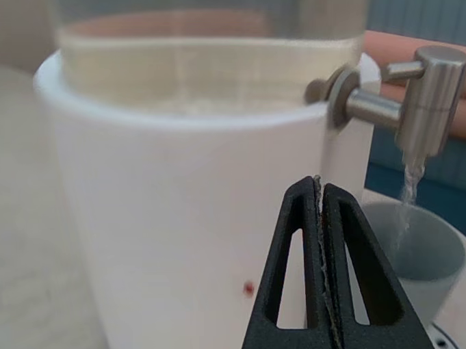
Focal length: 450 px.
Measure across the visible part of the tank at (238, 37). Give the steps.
Actual span ≈ 17.5 cm
Opposite edges: (56, 37), (362, 37)
Apparent span = 362 − 56 = 306 px
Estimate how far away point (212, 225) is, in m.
0.251
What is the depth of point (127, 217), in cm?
26.5
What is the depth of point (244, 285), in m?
0.277
